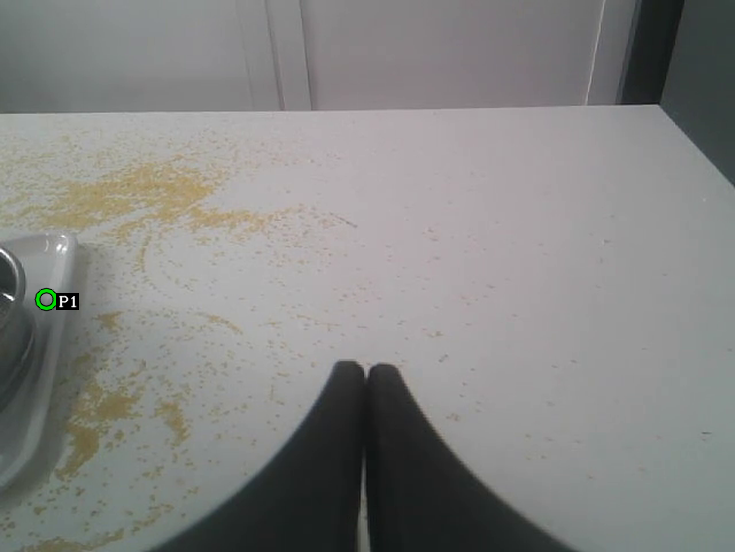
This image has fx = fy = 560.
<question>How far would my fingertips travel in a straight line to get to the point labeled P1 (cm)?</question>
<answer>Approximately 38.7 centimetres</answer>
